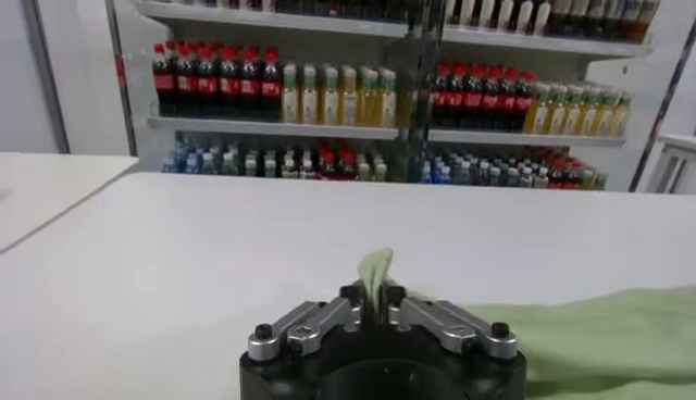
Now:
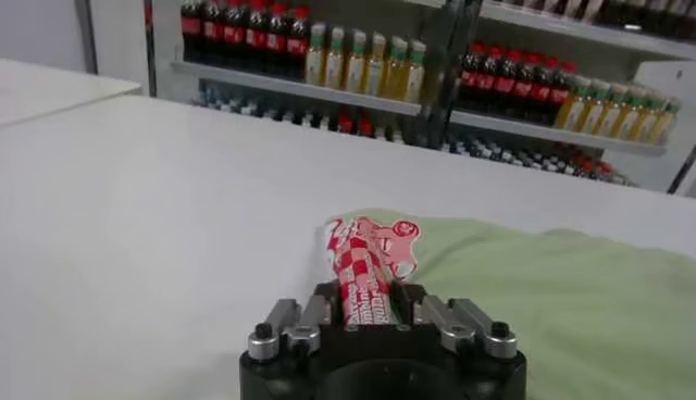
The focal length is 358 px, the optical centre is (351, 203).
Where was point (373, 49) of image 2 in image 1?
[345, 82]
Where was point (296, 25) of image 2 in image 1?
[268, 69]
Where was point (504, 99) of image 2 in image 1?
[474, 113]
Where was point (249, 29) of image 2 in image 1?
[223, 78]
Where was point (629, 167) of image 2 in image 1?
[595, 159]
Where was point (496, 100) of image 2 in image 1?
[467, 115]
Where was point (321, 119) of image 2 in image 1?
[302, 154]
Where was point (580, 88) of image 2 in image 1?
[541, 94]
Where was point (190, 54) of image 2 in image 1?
[166, 109]
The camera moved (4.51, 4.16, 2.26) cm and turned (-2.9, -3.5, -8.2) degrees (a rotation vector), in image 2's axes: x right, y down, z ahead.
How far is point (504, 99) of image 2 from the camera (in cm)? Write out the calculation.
Same point in image 1: (474, 113)
Lens distortion: small
Corrected for the turn = (474, 113) rotated by (2.9, 3.5, 8.2) degrees = (514, 112)
Disparity in y = 112 - 99 = 13 px
Pixels from centre = 112 - 203 = -91 px
Depth = (focal length × move down - pixels from centre × move ahead) / disparity = (358 × 4.16 - (-91) × 2.26) / 13 = (1489.28 - (-205.66)) / 13 = 1694.94 / 13 = 130.4 cm
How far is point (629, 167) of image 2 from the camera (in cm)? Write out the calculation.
Same point in image 1: (595, 159)
Lens distortion: small
Corrected for the turn = (595, 159) rotated by (2.9, 3.5, 8.2) degrees = (635, 177)
Disparity in y = 177 - 167 = 10 px
Pixels from centre = 177 - 203 = -26 px
Depth = (focal length × move down - pixels from centre × move ahead) / disparity = (358 × 4.16 - (-26) × 2.26) / 10 = (1489.28 - (-58.76)) / 10 = 1548.04 / 10 = 154.8 cm
